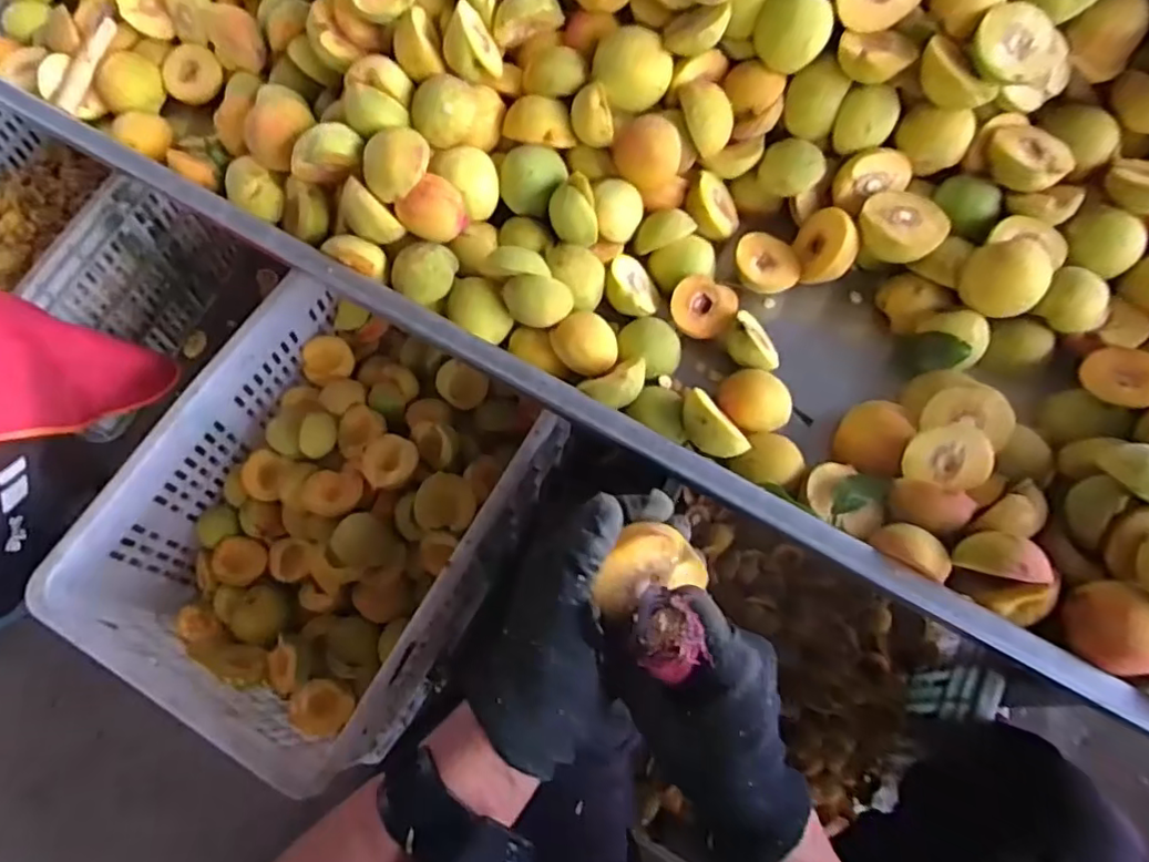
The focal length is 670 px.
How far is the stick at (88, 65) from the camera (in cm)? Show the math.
Endpoints: (110, 17), (63, 110)
True span ≈ 10.6 cm
Apparent span = √((110 − 63)² + (110 − 17)²) = 104 px
Distance = focal length × true span / apparent span = 670 × 10.6 / 104 = 68.3 cm
